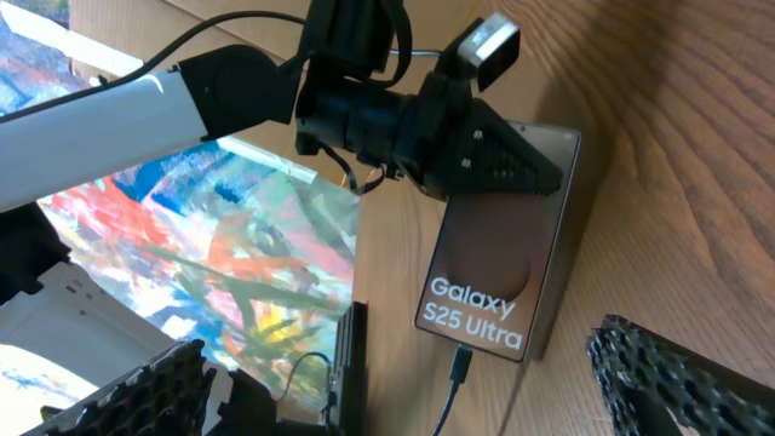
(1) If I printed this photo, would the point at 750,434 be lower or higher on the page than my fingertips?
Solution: lower
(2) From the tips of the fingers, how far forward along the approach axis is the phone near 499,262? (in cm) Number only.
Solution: 15.6
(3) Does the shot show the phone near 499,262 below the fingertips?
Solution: no
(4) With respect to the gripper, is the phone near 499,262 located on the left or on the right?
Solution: right
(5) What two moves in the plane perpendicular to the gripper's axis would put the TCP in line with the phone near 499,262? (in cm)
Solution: 7.7 right; 6.6 down
